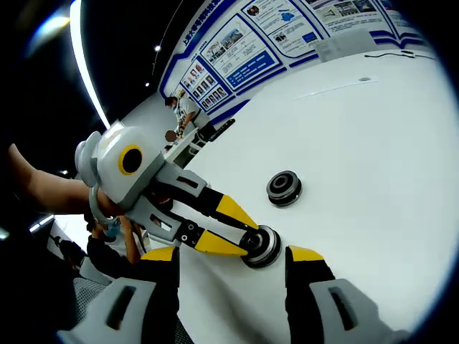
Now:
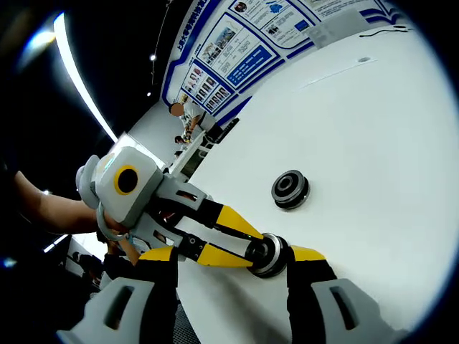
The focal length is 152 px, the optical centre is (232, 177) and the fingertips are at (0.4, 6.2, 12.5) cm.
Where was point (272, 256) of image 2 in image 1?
[266, 247]
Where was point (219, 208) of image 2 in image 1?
[219, 197]
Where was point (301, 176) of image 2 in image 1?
[295, 177]
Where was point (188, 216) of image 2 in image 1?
[186, 202]
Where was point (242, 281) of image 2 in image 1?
[233, 270]
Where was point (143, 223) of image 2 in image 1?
[139, 207]
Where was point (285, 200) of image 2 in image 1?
[279, 196]
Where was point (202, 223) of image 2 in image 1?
[199, 211]
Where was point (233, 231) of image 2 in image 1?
[231, 220]
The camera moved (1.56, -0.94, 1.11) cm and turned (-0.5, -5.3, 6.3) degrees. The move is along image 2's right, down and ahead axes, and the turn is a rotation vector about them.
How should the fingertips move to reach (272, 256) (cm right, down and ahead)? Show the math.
Match in image 1: (266, 247)
Lens distortion: large, but it has little effect on this depth
With the camera's turn undone = (266, 247) rotated by (0.5, 5.3, -6.3) degrees = (289, 242)
Shift in x = 289 - 272 = 17 px
Pixels from centre = 289 - 232 = 57 px
Depth = (focal length * move right - pixels from centre * move ahead) / shift = (152 * 1.56 - 57 * 1.11) / 17 = (237.12 - 63.27) / 17 = 173.85 / 17 = 10.2 cm
Right of the camera ~ 3.1 cm
Down from the camera ~ 6.1 cm
Offset = (right, down, depth) - fingertips = (3.1, 6.1, 10.2) - (0.4, 6.2, 12.5) = (2.7, -0.1, -2.3) cm
Between the fingers? maybe
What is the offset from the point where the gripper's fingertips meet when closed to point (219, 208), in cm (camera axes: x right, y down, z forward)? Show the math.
Match in image 1: (219, 197)
Lens distortion: small
With the camera's turn undone = (219, 197) rotated by (0.5, 5.3, -6.3) degrees = (235, 196)
Shift in x = 235 - 219 = 16 px
Pixels from centre = 235 - 232 = 3 px
Depth = (focal length * move right - pixels from centre * move ahead) / shift = (152 * 1.56 - 3 * 1.11) / 16 = (237.12 - 3.33) / 16 = 233.79 / 16 = 14.6 cm
Right of the camera = (x - centre x) * depth / focal length = (219 - 232) * 14.6 / 152 = -1.2 cm
Down from the camera = (y - centre y) * depth / focal length = (208 - 177) * 14.6 / 152 = 3.0 cm
Offset = (right, down, depth) - fingertips = (-1.2, 3.0, 14.6) - (0.4, 6.2, 12.5) = (-1.6, -3.2, 2.1) cm
Between the fingers? no
